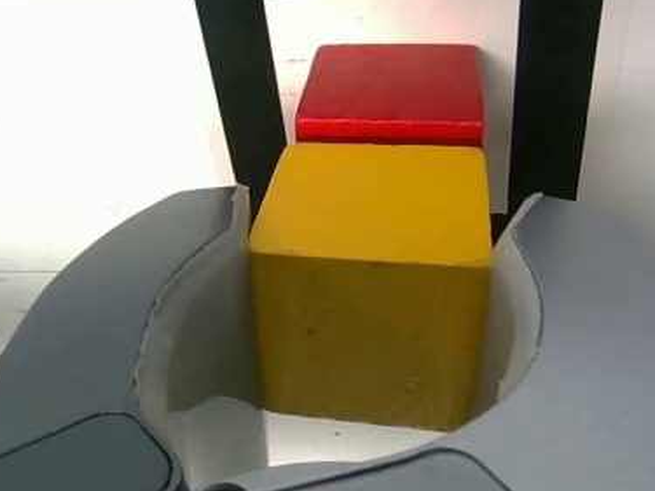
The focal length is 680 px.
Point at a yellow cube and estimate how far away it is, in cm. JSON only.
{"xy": [369, 247], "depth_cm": 11.0}
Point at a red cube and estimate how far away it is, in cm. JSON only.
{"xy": [404, 95], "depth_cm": 15.1}
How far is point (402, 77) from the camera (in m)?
0.157
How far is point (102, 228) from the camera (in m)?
0.235
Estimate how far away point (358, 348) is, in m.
0.115
